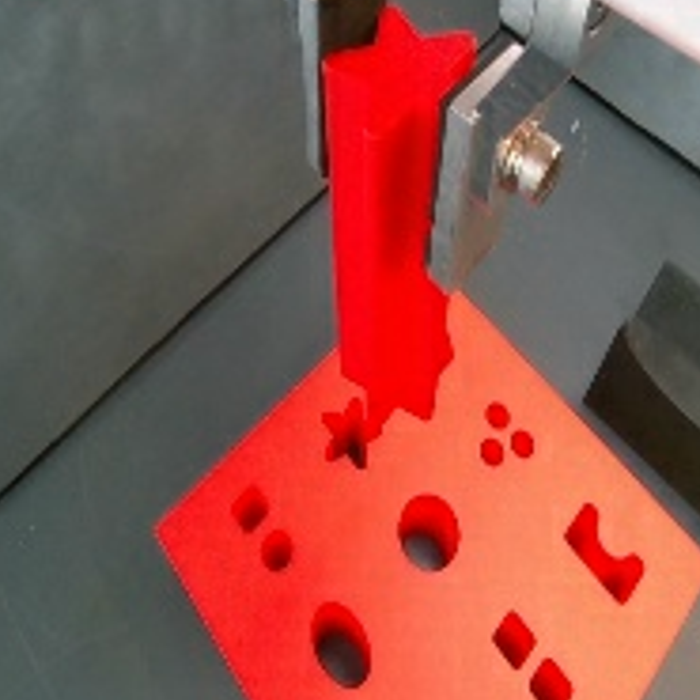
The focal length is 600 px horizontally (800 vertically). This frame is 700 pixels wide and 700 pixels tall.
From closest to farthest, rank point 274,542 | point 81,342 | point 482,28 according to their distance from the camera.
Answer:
1. point 274,542
2. point 81,342
3. point 482,28

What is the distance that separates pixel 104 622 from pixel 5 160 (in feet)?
0.741

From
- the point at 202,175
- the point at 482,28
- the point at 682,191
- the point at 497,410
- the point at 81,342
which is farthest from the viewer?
the point at 482,28

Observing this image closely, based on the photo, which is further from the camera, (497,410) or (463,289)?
(463,289)

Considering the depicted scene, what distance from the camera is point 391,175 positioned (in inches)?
5.42

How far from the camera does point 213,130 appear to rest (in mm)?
453

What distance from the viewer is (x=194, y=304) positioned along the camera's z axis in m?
0.459

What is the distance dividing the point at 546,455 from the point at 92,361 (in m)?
0.311

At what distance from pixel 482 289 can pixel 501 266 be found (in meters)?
0.026

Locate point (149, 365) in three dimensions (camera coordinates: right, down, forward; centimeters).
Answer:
(-15.0, 0.8, 44.7)

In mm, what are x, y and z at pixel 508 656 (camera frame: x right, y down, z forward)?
(92, 132, 344)

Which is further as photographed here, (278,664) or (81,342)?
(81,342)

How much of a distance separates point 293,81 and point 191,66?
0.283 feet

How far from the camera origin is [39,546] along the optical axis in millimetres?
390

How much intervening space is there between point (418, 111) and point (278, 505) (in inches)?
9.88

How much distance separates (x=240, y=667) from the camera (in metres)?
0.315

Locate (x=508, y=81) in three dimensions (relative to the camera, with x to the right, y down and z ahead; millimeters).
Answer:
(31, -39, 112)

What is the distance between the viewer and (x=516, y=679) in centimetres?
31.3

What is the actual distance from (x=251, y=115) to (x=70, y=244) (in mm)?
156

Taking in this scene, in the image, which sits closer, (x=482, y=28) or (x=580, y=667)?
(x=580, y=667)

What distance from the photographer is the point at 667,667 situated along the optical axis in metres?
0.363

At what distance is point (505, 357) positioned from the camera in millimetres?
394

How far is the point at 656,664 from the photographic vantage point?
1.040 feet
